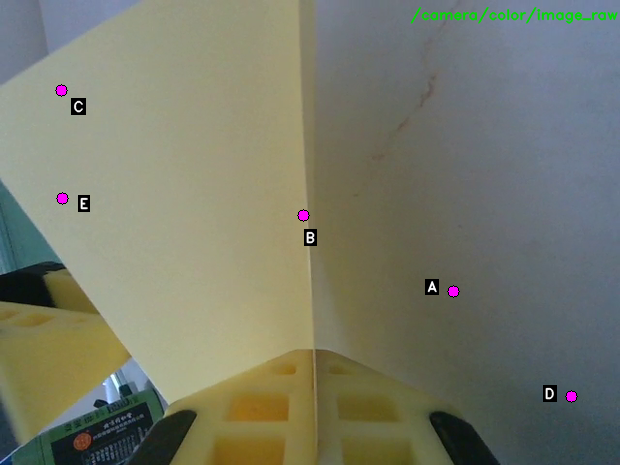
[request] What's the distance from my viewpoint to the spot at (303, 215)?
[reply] approx. 11.1 cm
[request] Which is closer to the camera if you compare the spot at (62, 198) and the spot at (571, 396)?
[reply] the spot at (571, 396)
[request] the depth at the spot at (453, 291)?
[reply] approx. 8.2 cm
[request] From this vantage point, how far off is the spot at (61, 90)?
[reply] approx. 10.7 cm
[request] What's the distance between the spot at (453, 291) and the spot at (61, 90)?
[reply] approx. 11.7 cm
